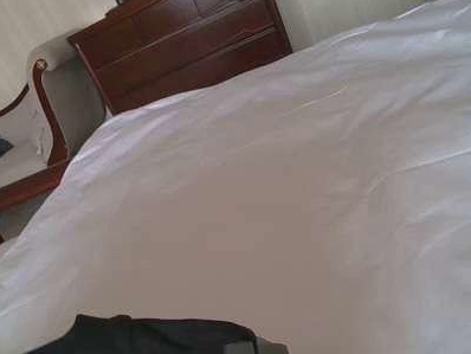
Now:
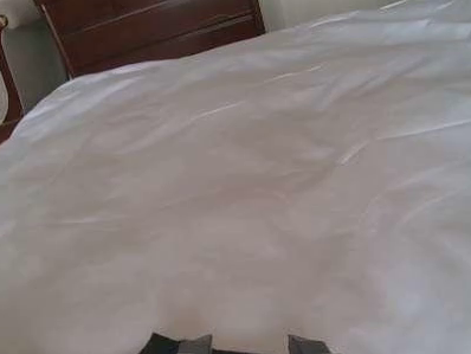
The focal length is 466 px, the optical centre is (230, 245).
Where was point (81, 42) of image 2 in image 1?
[114, 73]
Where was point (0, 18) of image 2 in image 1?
[39, 62]
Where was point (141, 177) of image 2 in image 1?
[185, 217]
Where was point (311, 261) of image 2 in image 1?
[342, 294]
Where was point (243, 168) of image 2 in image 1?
[276, 204]
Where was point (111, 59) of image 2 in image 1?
[144, 86]
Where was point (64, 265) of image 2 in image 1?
[127, 308]
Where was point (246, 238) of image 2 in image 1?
[284, 275]
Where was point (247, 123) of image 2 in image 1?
[277, 157]
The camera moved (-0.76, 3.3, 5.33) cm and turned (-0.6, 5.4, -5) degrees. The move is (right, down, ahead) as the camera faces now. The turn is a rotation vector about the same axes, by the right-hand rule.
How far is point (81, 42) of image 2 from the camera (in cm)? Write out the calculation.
Same point in image 1: (114, 73)
Lens distortion: small
Corrected for the turn = (114, 73) rotated by (0.6, -5.4, 5) degrees = (82, 51)
Parallax in y = 51 - 42 = 9 px, too small to triangulate
Depth ~ 256.7 cm
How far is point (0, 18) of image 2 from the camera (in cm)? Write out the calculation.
Same point in image 1: (39, 62)
Lens distortion: small
Corrected for the turn = (39, 62) rotated by (0.6, -5.4, 5) degrees = (3, 30)
Parallax in y = 30 - 18 = 12 px
Pixels from centre = 30 - 245 = -215 px
Depth = (focal length * move down - pixels from centre * move ahead) / parallax = (466 * 3.3 - (-215) * 5.33) / 12 = (1537.8 - (-1145.95)) / 12 = 2683.75 / 12 = 223.6 cm
